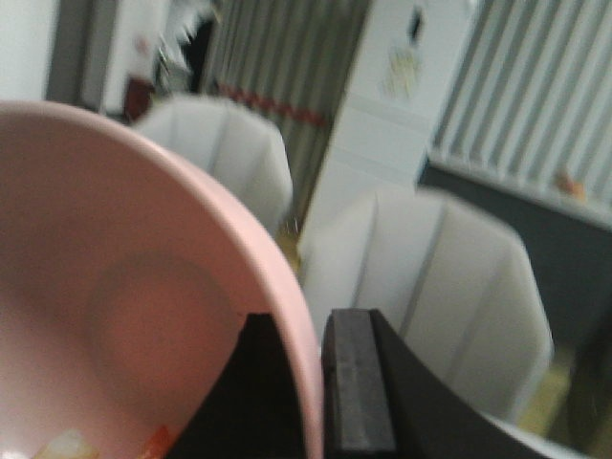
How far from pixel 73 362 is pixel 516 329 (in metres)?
1.027

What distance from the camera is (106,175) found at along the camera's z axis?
0.129m

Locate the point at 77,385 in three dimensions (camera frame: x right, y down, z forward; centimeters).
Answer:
(-7.2, 5.4, 15.2)

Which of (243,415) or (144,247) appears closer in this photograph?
(243,415)

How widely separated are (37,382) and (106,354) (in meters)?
0.021

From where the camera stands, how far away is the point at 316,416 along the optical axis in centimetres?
8.2

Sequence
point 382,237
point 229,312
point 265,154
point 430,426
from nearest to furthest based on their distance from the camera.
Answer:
point 430,426, point 229,312, point 382,237, point 265,154

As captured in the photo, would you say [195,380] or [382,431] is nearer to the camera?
[382,431]

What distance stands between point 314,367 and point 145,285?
0.259 feet

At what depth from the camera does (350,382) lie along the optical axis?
0.087 m

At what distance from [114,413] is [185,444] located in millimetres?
98

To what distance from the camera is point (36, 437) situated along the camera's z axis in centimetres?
14.2

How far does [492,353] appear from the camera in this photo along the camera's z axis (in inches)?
40.50

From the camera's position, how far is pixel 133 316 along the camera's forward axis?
0.152 m

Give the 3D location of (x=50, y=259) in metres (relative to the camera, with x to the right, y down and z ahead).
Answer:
(-0.079, 0.013, 0.148)

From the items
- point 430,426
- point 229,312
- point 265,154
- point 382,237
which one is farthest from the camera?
point 265,154

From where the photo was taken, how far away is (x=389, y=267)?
3.527 ft

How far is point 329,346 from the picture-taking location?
0.331 ft

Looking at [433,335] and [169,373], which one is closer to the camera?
[169,373]

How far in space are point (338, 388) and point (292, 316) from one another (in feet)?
0.052

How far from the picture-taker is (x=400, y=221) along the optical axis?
1.063 metres

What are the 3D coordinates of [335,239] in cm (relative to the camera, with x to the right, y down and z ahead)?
(6.9, 4.6, 102.8)

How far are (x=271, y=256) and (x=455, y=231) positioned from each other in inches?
40.40
